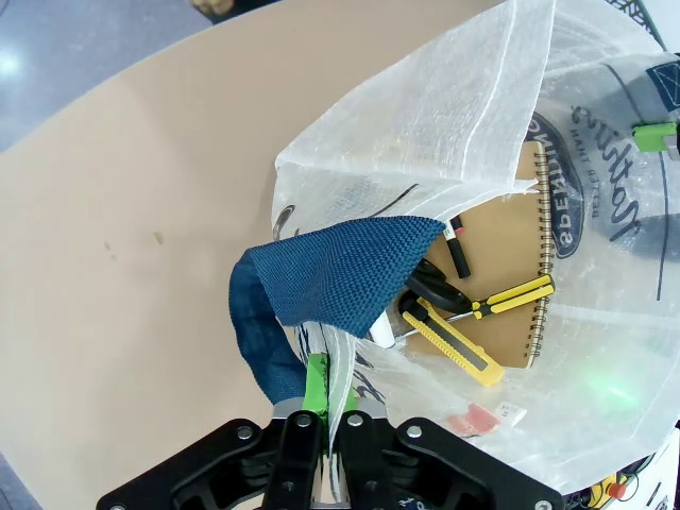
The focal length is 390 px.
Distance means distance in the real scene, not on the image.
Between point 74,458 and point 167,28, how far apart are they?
129.4 centimetres

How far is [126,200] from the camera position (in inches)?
14.08

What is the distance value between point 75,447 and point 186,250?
0.266 m

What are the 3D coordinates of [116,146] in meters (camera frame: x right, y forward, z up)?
(-0.229, 0.353, 0.124)

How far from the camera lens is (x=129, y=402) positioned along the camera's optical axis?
0.356 meters

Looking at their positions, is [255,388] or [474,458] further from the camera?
[255,388]

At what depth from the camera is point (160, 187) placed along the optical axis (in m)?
0.365

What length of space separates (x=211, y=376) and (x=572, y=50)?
412mm

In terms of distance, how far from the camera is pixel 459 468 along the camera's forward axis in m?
0.080

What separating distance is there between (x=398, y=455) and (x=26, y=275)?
429 mm

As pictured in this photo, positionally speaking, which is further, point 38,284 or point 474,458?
point 38,284

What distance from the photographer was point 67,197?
13.42 inches

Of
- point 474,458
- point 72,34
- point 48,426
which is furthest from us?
point 72,34

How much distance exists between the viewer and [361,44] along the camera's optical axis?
39.6 centimetres

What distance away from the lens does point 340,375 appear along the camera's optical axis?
11.5 centimetres

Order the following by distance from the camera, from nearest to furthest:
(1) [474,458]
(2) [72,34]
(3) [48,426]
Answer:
(1) [474,458] < (3) [48,426] < (2) [72,34]

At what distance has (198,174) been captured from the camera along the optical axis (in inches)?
14.67

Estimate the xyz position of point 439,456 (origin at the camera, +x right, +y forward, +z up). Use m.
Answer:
(0.027, 0.085, -0.048)

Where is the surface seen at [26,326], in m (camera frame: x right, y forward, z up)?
(-0.339, 0.328, -0.070)

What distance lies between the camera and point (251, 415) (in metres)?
0.386

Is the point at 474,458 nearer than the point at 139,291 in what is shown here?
Yes

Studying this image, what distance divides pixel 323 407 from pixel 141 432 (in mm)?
351

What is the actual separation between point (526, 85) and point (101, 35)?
1.453m
